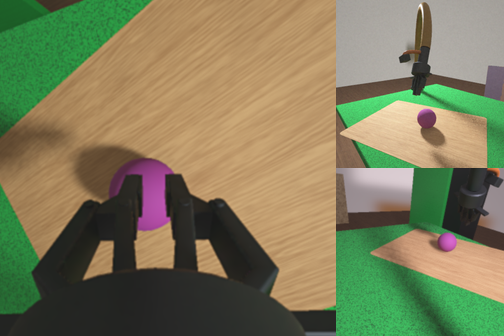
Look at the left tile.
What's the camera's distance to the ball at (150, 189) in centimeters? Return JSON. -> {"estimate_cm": 18.6}
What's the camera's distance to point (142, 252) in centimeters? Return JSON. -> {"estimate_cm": 26.9}
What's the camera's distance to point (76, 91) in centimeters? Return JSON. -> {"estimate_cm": 26.6}
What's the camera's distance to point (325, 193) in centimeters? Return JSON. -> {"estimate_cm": 21.8}
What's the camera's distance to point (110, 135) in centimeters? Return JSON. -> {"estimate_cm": 26.2}
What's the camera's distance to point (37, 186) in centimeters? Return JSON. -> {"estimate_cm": 29.6}
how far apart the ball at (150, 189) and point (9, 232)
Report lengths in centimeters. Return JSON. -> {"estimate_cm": 27.2}
